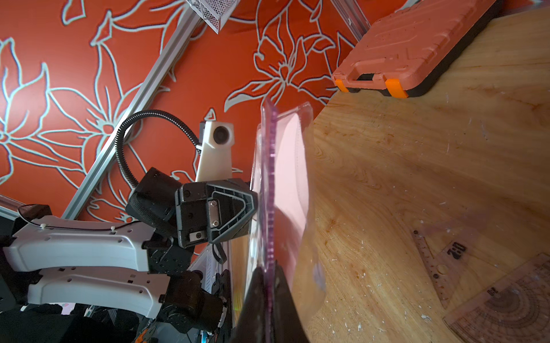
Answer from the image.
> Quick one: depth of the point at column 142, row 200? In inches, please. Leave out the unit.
9.4
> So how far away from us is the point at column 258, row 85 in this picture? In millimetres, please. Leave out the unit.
593
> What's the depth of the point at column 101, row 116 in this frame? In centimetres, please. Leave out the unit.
52.4
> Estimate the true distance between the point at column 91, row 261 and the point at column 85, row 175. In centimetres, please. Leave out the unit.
39.5
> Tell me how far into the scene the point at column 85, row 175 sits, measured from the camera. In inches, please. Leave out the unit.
22.4
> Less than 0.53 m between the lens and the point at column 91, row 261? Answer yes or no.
yes
